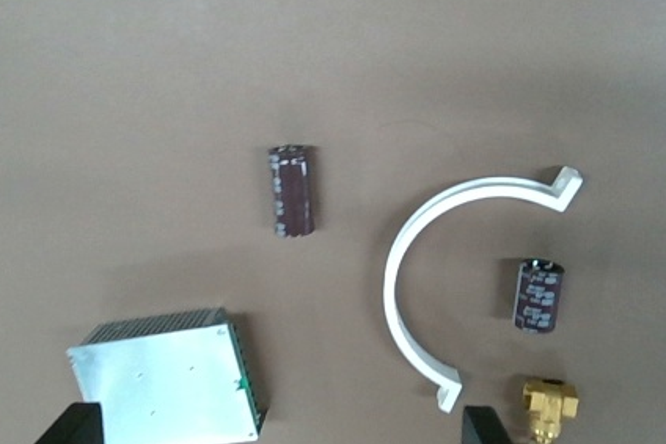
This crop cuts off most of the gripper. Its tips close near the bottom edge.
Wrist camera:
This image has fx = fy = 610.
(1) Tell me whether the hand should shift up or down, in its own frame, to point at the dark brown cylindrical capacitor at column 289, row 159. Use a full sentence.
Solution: For pointing at the dark brown cylindrical capacitor at column 289, row 159, the required vertical shift in the gripper's own frame is up.
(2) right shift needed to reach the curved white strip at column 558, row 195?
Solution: Yep
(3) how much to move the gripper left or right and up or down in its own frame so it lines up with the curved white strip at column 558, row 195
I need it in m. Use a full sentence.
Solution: The alignment correction needed for the curved white strip at column 558, row 195 in gripper coordinates is 0.169 m right and 0.050 m up.
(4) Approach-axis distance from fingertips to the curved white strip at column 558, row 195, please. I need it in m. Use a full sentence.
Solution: Moving straight along its axis, the tool tip reaches the level of the curved white strip at column 558, row 195 after 0.249 m.
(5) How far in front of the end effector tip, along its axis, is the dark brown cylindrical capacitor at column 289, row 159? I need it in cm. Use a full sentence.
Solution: In the gripper's forward direction, the gap from the tips to the dark brown cylindrical capacitor at column 289, row 159 measures 26.4 cm.
